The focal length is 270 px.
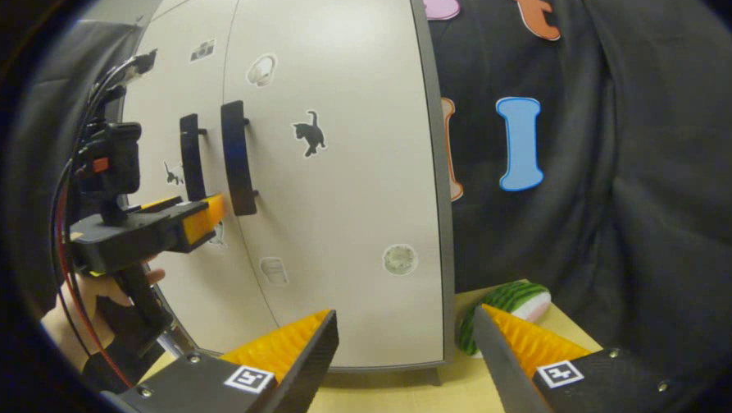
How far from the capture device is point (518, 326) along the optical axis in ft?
0.337

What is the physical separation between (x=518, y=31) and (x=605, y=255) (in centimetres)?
88.5

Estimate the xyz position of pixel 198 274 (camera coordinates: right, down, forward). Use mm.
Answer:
(-271, 121, 341)

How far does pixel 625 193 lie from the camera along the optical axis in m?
0.505

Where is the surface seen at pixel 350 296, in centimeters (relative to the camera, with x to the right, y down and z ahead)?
(-2.4, 13.8, 33.4)

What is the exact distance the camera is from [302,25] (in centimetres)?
24.7

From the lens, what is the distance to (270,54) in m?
0.260

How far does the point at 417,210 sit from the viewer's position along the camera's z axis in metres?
0.296

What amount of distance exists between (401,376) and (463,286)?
15.07 inches

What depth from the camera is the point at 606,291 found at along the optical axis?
0.587 m

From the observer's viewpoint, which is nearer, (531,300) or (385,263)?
(385,263)

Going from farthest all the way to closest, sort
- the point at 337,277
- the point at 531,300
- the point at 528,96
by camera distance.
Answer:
1. the point at 528,96
2. the point at 531,300
3. the point at 337,277

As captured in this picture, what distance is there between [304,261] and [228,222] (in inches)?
4.70

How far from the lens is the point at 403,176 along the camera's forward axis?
28.8cm

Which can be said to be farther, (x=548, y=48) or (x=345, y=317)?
(x=548, y=48)

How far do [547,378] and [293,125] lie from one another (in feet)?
1.054

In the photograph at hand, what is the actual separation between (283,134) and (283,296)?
24.7cm

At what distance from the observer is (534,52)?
507mm

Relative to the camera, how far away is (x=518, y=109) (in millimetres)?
570

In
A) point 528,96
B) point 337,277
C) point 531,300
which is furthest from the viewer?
point 528,96

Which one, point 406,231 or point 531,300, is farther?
point 531,300

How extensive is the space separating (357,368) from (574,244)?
0.751 metres

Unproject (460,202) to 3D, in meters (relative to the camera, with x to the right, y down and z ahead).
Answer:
(0.250, -0.012, 0.661)
